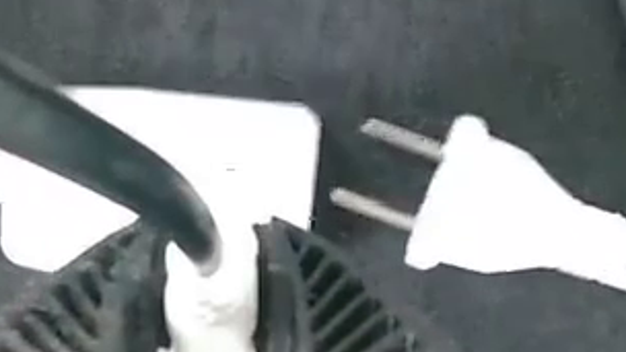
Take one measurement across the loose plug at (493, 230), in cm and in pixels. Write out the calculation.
Actual size: about 2.1 cm
Opposite edges: (469, 269), (537, 160)
Apparent size = sqrt((537 - 469)^2 + (269 - 160)^2) = 128 px
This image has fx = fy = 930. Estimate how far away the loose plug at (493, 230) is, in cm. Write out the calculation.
Distance from the camera = focal length * actual size / apparent size = 930 * 2.1 / 128 = 15.3 cm
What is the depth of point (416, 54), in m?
0.15
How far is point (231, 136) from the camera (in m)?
0.15
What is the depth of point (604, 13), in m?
0.15
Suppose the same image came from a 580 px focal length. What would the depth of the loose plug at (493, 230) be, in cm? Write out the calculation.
Distance from the camera = focal length * actual size / apparent size = 580 * 2.1 / 128 = 9.5 cm
